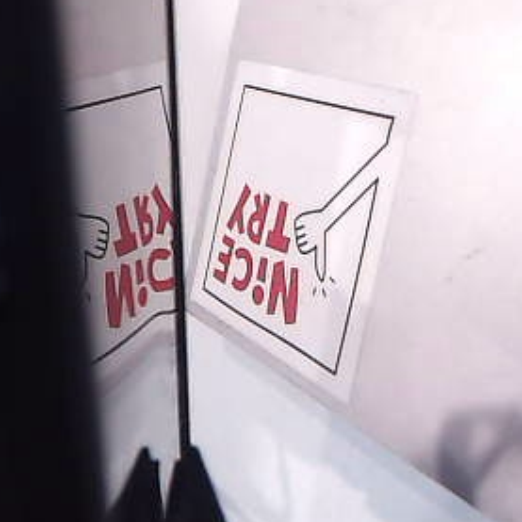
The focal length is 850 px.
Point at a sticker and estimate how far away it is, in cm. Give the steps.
Position in the image: (313, 146)
Endpoints: (266, 352), (326, 79)
Size in pixels = √((326 − 266)² + (352 − 79)²) = 280 px
Physical size ≈ 9.0 cm
Depth = focal length × physical size ÷ size in pixels = 850 × 9.0 ÷ 280 = 27.3 cm
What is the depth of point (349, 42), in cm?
26.0
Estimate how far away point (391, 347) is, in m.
0.232
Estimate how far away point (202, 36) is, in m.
0.373
